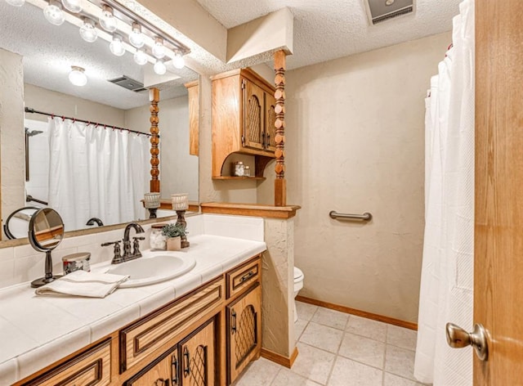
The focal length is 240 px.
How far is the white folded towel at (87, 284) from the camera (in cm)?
90.6
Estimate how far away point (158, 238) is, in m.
1.464
